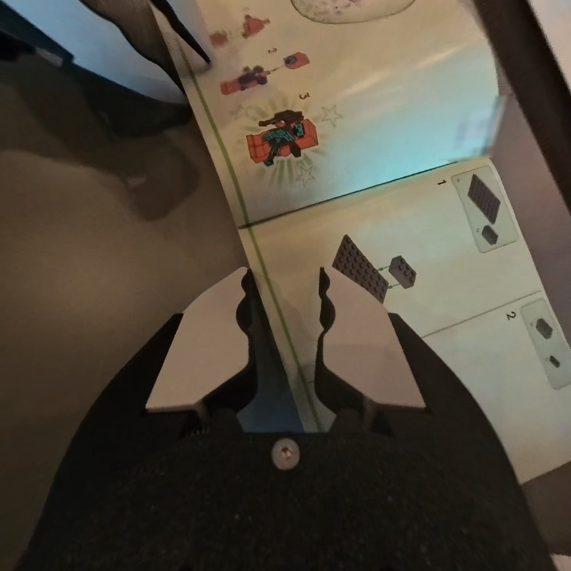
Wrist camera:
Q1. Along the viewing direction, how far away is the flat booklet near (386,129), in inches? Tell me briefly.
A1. The flat booklet near (386,129) sits 5.5 inches from the camera.

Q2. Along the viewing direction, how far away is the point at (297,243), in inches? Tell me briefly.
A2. The point at (297,243) sits 5.8 inches from the camera.

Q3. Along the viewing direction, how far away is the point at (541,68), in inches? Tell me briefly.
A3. The point at (541,68) sits 7.3 inches from the camera.

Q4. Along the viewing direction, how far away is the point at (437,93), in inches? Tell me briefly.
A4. The point at (437,93) sits 5.5 inches from the camera.

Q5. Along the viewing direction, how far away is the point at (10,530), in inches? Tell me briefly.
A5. The point at (10,530) sits 4.8 inches from the camera.

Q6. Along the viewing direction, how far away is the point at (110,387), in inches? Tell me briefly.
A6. The point at (110,387) sits 2.6 inches from the camera.

